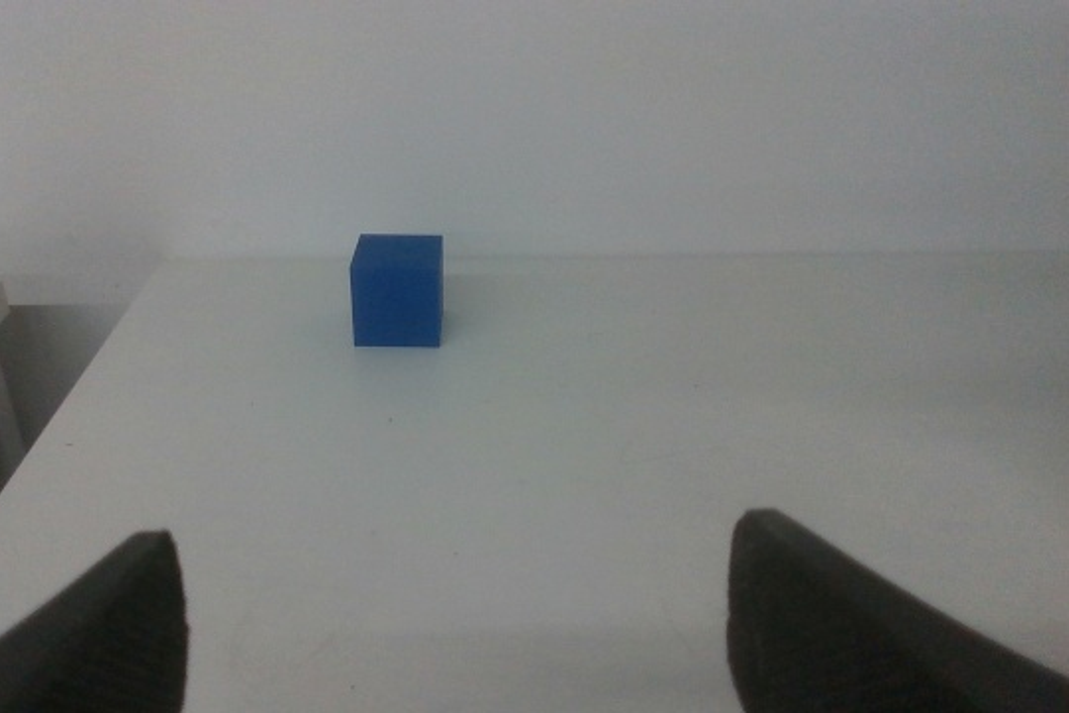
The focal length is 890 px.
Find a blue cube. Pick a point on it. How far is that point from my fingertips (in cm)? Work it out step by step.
Where the fingertips would meet: pixel (473, 576), depth ≈ 11.9 cm
Blue cube: pixel (398, 260), depth ≈ 51.4 cm
Forward = object depth − fingertip depth = 51.4 − 11.9 = 39.5 cm
Right of the fingertips ≈ -3.0 cm
Down from the fingertips ≈ -8.6 cm
Total distance = √(forward² + right² + down²) = √(39.5² + (-3.0)² + (-8.6)²) = 40.5 cm
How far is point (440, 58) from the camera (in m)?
0.59
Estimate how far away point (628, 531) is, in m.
0.39
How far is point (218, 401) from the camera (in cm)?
48.7
